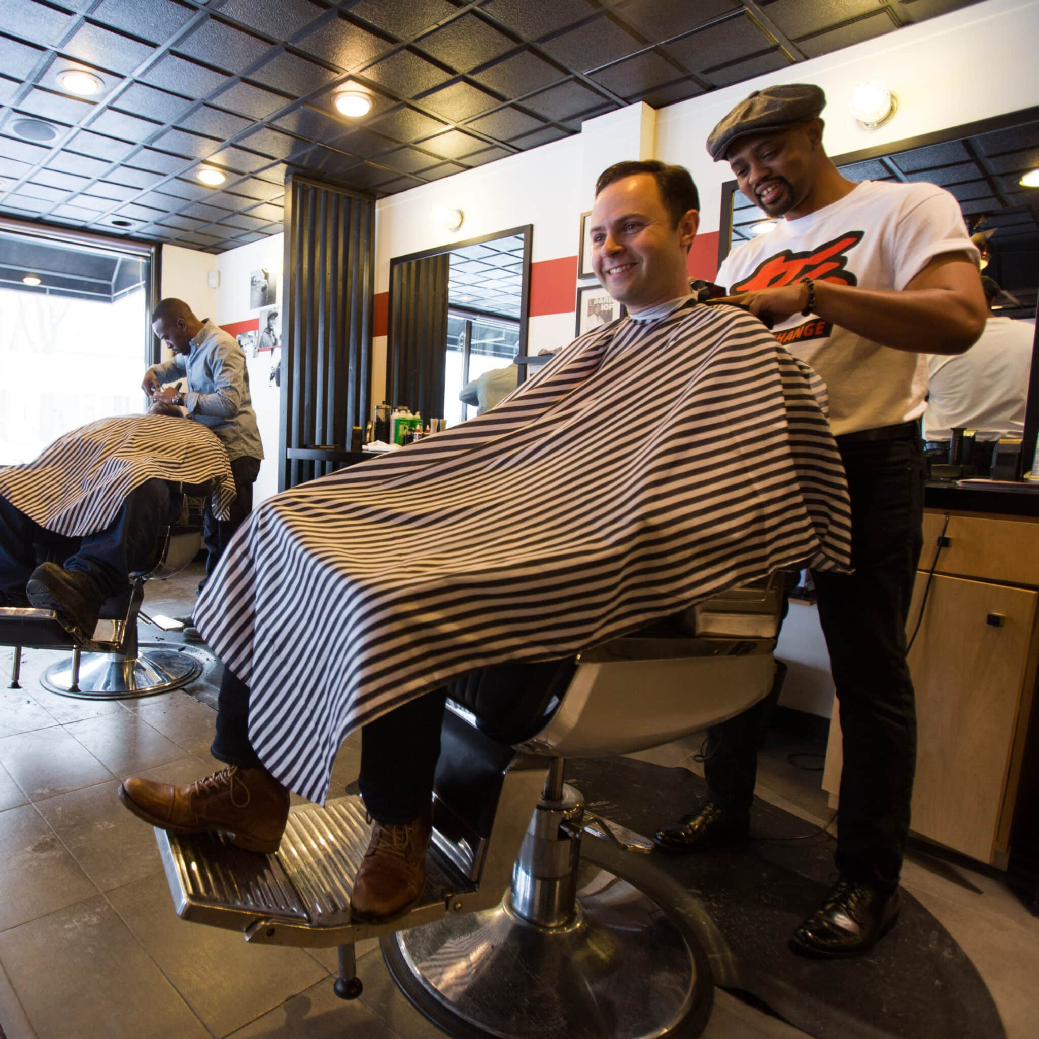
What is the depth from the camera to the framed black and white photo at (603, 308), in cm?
350.0
